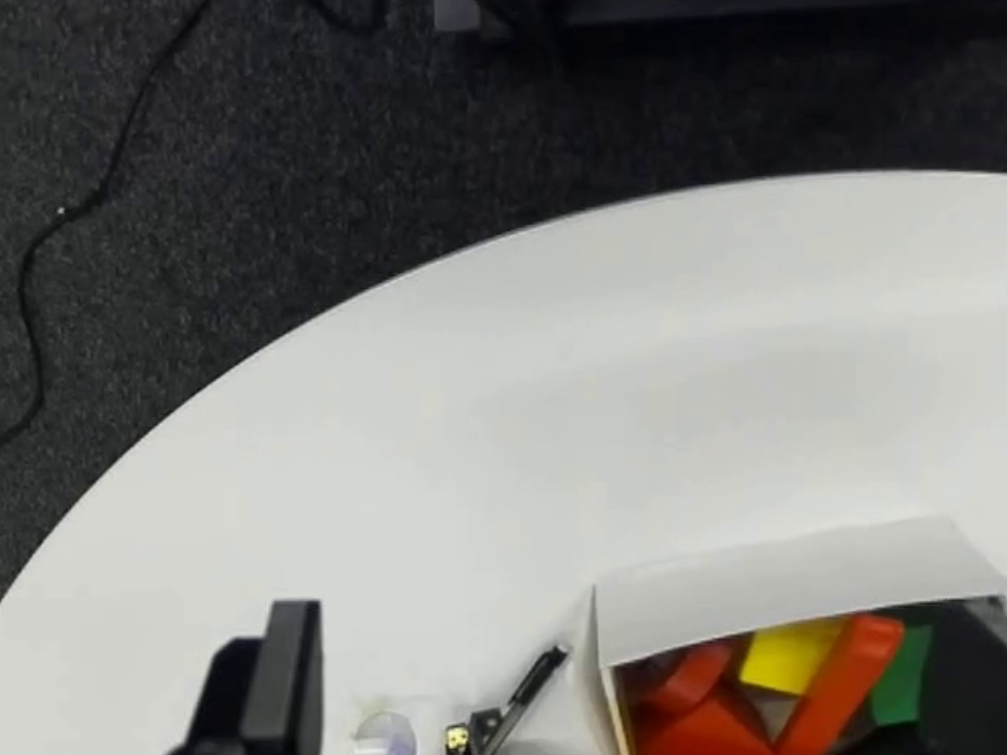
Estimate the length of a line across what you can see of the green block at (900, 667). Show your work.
Actual span: about 4.9 cm
Opposite edges: (890, 725), (907, 629)
Span in pixels = sqrt((907 - 890)^2 + (725 - 629)^2) = 97 px
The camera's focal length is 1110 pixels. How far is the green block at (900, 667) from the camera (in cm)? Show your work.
Depth = focal length * actual span / span in pixels = 1110 * 4.9 / 97 = 56.1 cm
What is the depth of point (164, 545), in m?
0.632
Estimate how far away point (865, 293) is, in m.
0.527
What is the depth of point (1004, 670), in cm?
13.9
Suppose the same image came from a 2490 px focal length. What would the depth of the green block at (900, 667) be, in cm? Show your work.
Depth = focal length * actual span / span in pixels = 2490 * 4.9 / 97 = 125.8 cm
